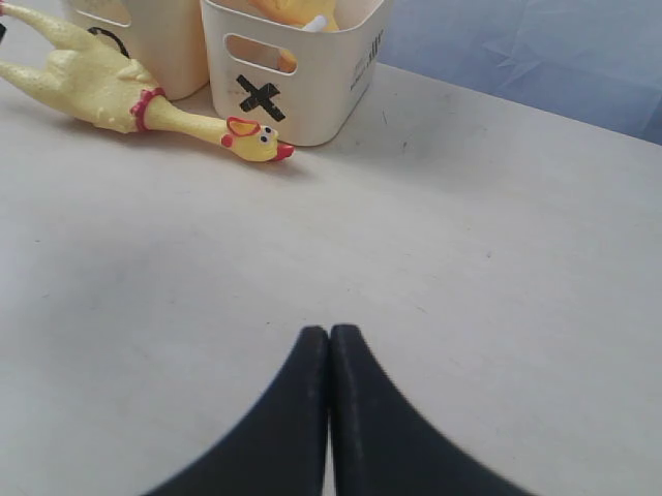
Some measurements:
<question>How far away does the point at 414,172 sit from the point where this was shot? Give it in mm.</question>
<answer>577</answer>
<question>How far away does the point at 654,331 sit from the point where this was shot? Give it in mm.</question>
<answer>452</answer>
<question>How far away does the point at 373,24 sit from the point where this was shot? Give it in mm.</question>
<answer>552</answer>
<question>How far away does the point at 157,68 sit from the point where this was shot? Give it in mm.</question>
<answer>579</answer>
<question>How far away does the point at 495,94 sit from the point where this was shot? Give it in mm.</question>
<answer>831</answer>
